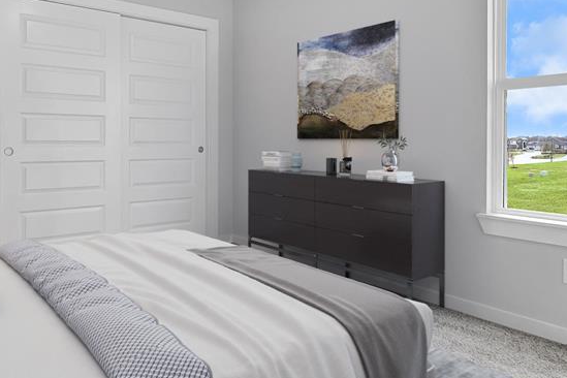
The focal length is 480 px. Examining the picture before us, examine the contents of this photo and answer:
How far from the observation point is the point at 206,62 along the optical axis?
4691 mm

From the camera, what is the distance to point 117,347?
3.71 ft

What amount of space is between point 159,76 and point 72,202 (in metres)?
1.41

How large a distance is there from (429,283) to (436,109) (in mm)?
1191

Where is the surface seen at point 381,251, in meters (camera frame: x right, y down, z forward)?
(0.60, 0.39, 3.24)

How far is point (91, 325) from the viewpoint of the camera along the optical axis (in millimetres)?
1240

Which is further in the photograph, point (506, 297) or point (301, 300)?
point (506, 297)

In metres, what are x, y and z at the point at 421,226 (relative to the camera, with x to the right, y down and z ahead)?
(0.83, 0.22, 3.16)

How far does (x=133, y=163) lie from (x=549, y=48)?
10.6ft

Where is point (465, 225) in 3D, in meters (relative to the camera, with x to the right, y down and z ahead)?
(1.13, 0.22, 3.27)

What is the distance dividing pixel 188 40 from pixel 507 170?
9.78 feet

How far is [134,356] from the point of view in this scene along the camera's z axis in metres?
1.10

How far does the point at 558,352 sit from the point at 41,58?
12.9ft

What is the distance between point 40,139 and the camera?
3615 mm

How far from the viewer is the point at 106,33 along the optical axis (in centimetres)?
392

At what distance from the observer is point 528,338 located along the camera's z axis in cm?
295

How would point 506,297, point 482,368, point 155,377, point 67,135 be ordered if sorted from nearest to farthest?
1. point 155,377
2. point 482,368
3. point 506,297
4. point 67,135

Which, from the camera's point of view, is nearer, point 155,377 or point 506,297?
point 155,377

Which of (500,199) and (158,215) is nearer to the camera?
(500,199)

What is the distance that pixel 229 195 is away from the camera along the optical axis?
5.00m

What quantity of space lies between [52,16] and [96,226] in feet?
5.95

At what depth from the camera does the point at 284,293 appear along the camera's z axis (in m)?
1.69

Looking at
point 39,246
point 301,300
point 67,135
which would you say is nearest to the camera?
point 301,300
